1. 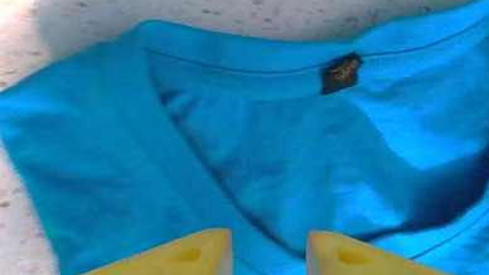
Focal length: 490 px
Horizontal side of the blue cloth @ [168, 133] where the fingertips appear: right
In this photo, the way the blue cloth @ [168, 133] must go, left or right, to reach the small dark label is right.
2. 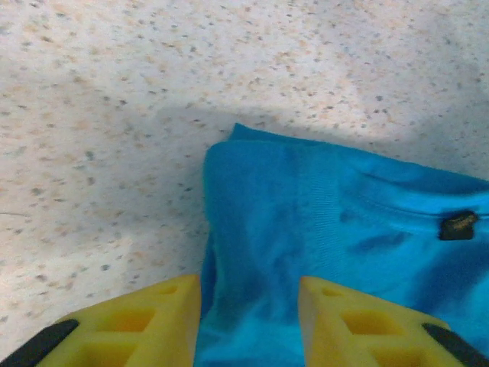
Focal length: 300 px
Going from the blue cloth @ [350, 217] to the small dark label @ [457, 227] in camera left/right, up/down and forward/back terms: 5.5cm right, 0.6cm down and 0.4cm forward.
